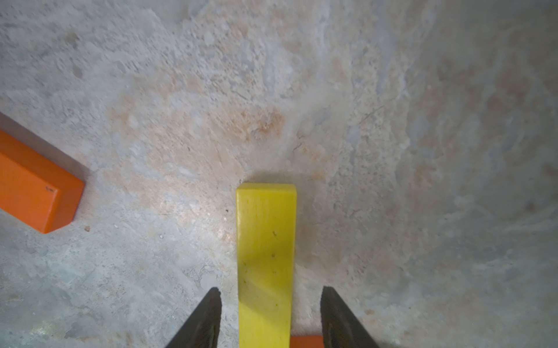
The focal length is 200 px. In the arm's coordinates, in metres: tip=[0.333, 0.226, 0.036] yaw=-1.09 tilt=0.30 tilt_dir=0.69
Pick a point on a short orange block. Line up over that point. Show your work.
Short orange block: at (41, 191)
Going straight down, the gripper lands at: (272, 285)
Offset right in the image ≈ -0.121 m
Offset up in the image ≈ 0.045 m
Image right, in the arm's axes = (cos(yaw), sin(yaw)) = (cos(-1.09), sin(-1.09)) = (0.462, -0.887)
Image up, in the arm's axes = (-sin(yaw), cos(yaw)) = (0.887, 0.462)
Move = offset right · image right + offset up · image up = -0.121 · (0.462, -0.887) + 0.045 · (0.887, 0.462) = (-0.016, 0.128) m
New position = tip + move = (0.333, 0.226) + (-0.016, 0.128) = (0.317, 0.354) m
Length of the move = √((-0.016)² + 0.128²) = 0.129 m
Lined up before the move (within 0.02 m)? 0.129 ≥ 0.02, so no
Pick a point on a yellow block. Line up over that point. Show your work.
Yellow block: at (266, 202)
Going straight down, the gripper lands at: (272, 285)
Offset right in the image ≈ -0.003 m
Offset up in the image ≈ 0.042 m
Image right, in the arm's axes = (cos(yaw), sin(yaw)) = (cos(-1.09), sin(-1.09)) = (0.462, -0.887)
Image up, in the arm's axes = (-sin(yaw), cos(yaw)) = (0.887, 0.462)
Move = offset right · image right + offset up · image up = -0.003 · (0.462, -0.887) + 0.042 · (0.887, 0.462) = (0.036, 0.022) m
New position = tip + move = (0.333, 0.226) + (0.036, 0.022) = (0.369, 0.248) m
Length of the move = √(0.036² + 0.022²) = 0.042 m
Lined up before the move (within 0.02 m)? 0.042 ≥ 0.02, so no
